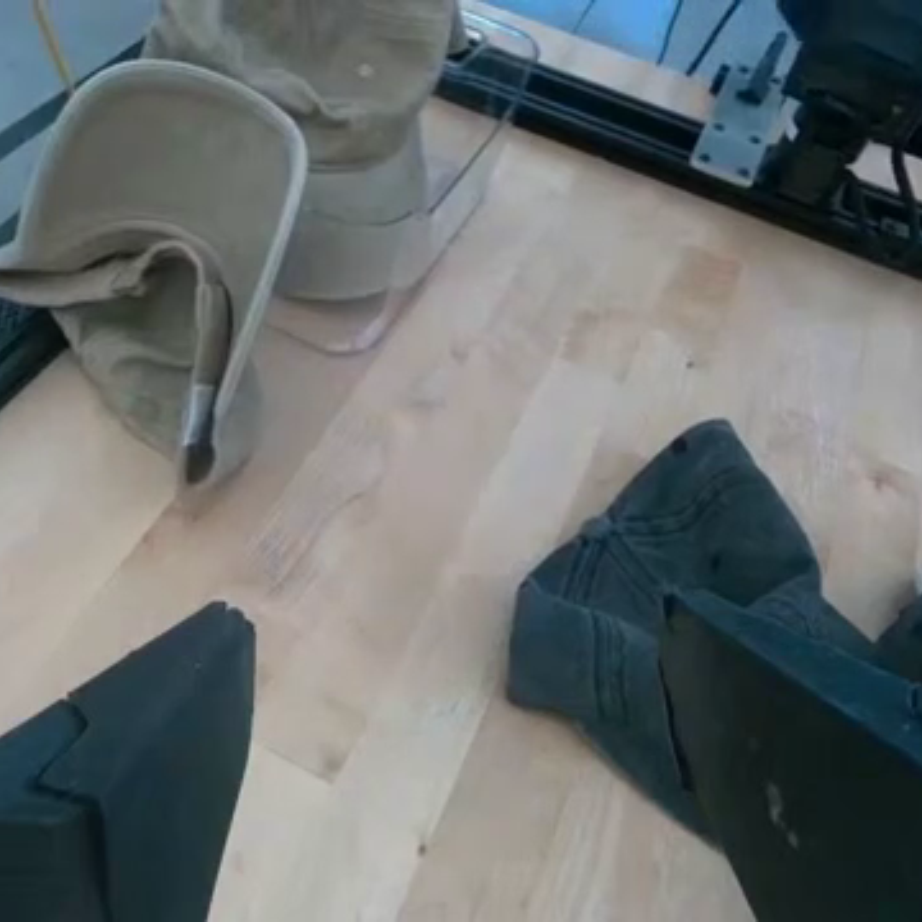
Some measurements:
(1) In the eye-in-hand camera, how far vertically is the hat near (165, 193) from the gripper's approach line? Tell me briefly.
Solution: Around 44 millimeters up, I think.
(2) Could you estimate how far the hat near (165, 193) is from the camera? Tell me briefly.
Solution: It's roughly 426 millimeters from the lens.
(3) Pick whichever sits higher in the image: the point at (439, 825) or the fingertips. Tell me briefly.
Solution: In the image, the fingertips appear higher than the point at (439, 825).
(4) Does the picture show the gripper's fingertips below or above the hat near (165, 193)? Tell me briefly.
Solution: The gripper's fingertips appear below the hat near (165, 193) in the picture.
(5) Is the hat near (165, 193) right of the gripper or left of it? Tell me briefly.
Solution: Hmm, left.
